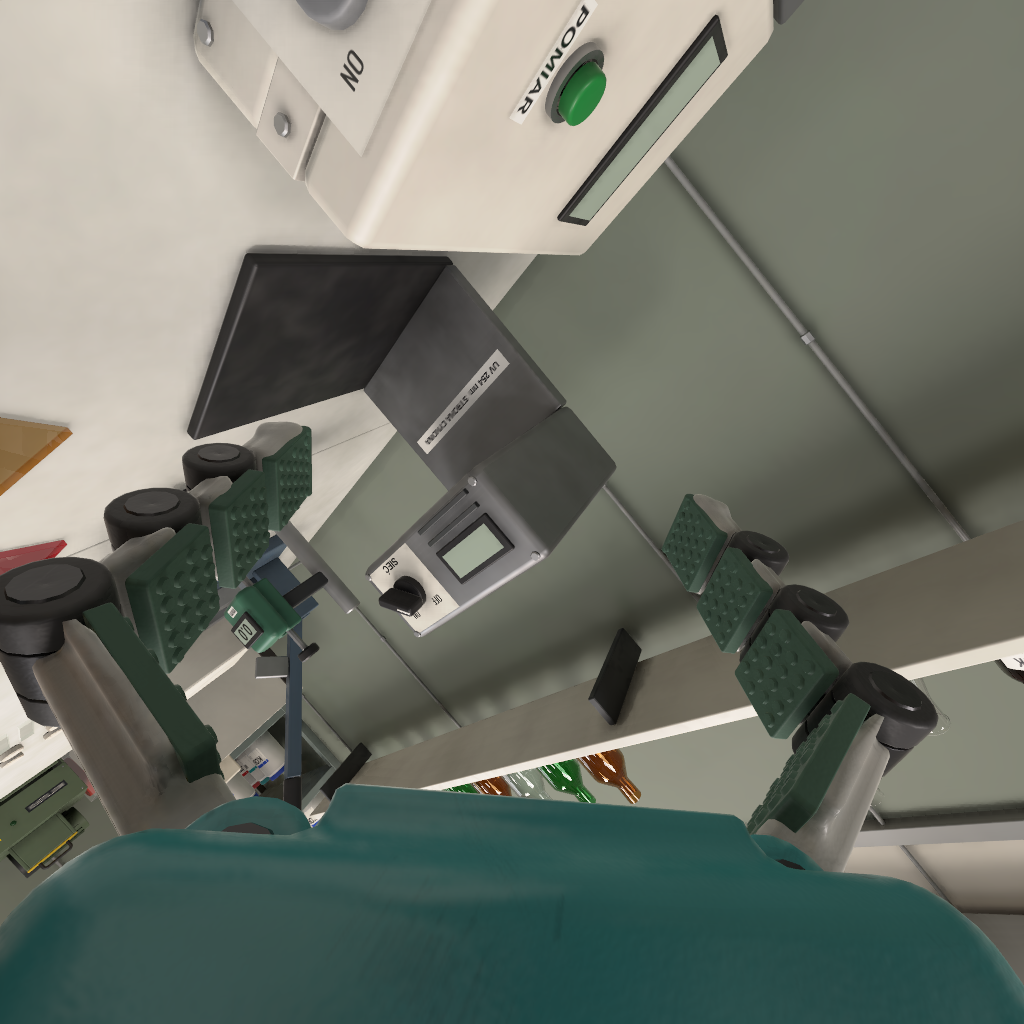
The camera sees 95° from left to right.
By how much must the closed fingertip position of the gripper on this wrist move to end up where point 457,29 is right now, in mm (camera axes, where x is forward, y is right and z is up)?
(1, -14, 149)

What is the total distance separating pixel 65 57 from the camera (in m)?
0.175

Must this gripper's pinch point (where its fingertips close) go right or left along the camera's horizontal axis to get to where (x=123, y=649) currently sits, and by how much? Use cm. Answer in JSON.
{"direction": "left", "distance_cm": 5.0}

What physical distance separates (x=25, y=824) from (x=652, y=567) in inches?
112.43

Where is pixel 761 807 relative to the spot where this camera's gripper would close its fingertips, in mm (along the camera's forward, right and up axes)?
(-72, 44, -55)

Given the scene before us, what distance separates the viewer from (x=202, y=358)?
14.30 inches

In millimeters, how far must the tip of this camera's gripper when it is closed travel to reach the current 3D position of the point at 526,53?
166

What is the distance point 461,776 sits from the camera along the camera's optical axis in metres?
1.009

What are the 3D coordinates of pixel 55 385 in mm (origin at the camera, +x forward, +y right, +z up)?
(291, -283, 79)

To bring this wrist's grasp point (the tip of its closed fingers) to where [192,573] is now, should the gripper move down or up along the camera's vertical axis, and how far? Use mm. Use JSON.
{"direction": "down", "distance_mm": 18}

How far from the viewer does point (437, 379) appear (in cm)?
54.3

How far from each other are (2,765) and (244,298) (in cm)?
120.4

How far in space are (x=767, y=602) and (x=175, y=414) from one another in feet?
1.511

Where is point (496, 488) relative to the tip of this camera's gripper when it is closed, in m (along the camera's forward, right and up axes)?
(0.202, -0.008, 0.011)

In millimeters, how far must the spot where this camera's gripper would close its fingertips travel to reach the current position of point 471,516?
221

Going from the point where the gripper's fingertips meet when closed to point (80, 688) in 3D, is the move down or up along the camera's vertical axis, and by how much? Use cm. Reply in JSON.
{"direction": "down", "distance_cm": 3.0}

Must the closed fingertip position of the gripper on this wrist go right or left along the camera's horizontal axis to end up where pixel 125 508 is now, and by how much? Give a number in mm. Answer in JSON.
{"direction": "left", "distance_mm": 68}

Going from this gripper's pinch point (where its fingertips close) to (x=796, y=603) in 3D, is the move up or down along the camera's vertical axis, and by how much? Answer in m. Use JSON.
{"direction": "down", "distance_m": 0.027}

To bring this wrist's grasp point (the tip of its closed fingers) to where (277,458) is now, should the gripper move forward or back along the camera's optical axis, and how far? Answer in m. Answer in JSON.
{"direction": "back", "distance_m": 0.033}

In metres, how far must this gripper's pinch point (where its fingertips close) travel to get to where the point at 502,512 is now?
0.203
